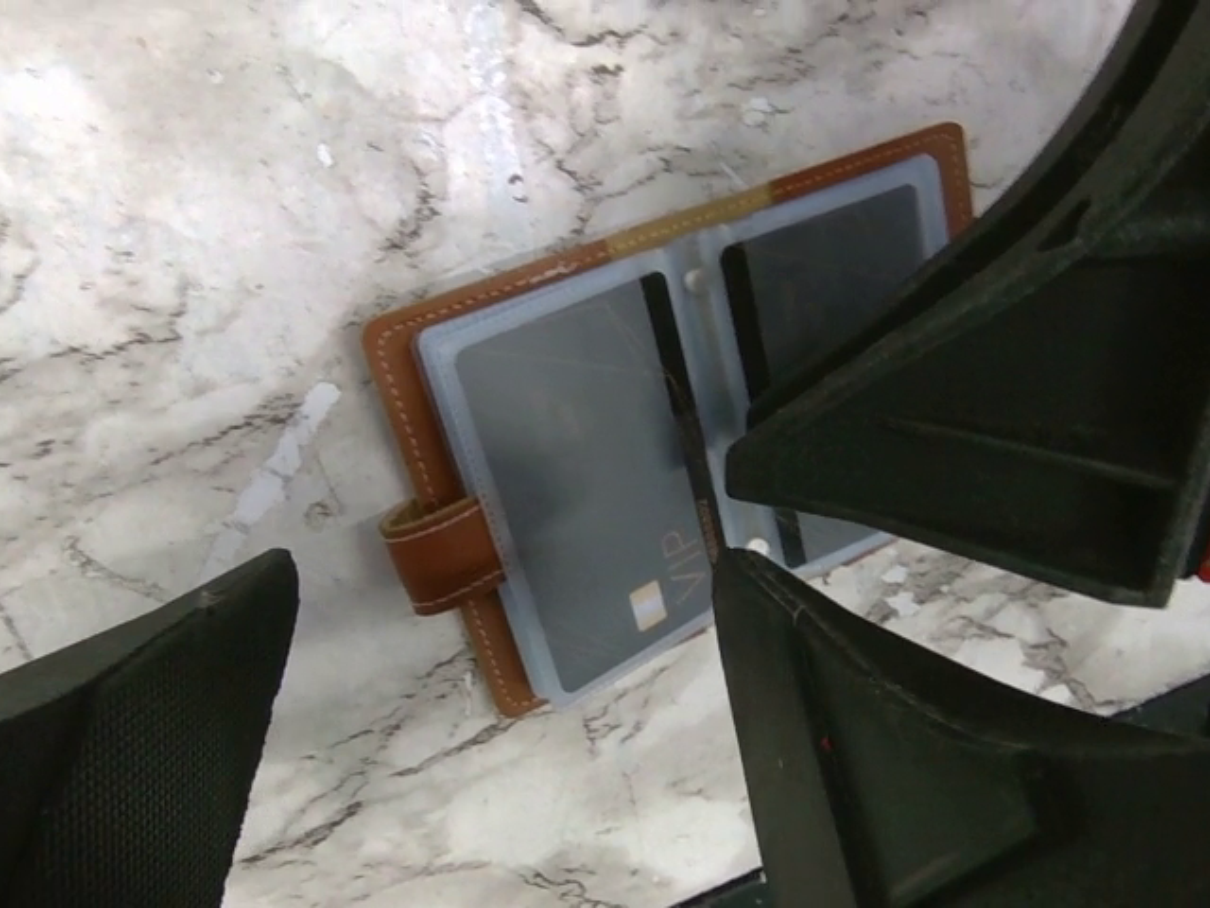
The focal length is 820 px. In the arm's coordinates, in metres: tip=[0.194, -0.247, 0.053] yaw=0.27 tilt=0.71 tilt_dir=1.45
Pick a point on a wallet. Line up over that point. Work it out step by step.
Wallet: pixel (433, 528)
Where the gripper would land: (464, 518)
Error right in the picture ~ -0.007 m
Error up in the picture ~ -0.002 m
Picture right, in the arm's axes = (cos(yaw), sin(yaw)) = (cos(0.27), sin(0.27)) = (0.964, 0.267)
Picture up, in the arm's axes = (-sin(yaw), cos(yaw)) = (-0.267, 0.964)
Move = error right * picture right + error up * picture up = -0.007 * (0.964, 0.267) + (-0.002) * (-0.267, 0.964) = (-0.006, -0.004) m
New position = tip + move = (0.194, -0.247) + (-0.006, -0.004) = (0.188, -0.251) m
Length of the move = sqrt((-0.006)**2 + (-0.004)**2) = 0.007 m
Lined up to begin with (within 0.02 m)? 0.007 < 0.02, so yes
